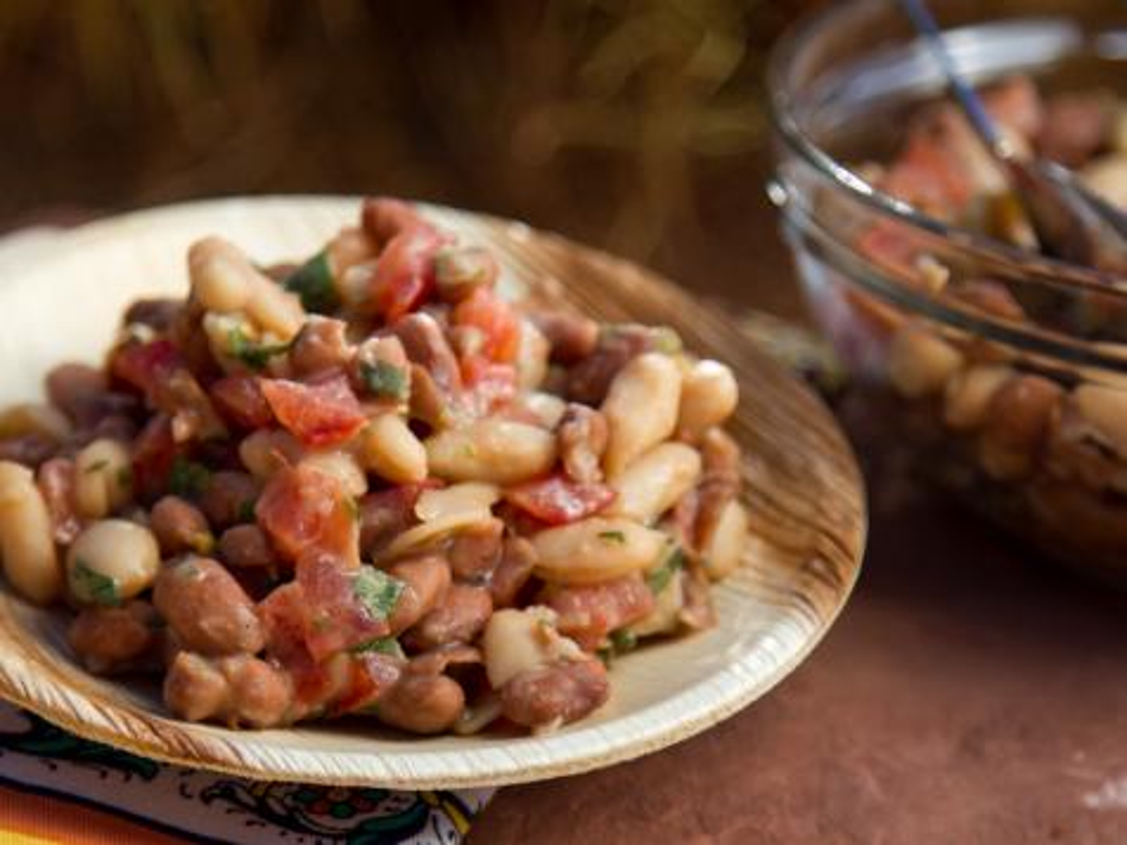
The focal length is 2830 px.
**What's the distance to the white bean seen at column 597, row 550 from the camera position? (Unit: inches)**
About 13.6 inches.

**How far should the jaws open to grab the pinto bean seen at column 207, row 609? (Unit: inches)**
About 0.4 inches.

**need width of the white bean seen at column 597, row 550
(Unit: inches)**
About 0.3 inches.

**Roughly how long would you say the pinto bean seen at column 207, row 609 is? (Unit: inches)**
About 0.6 inches.

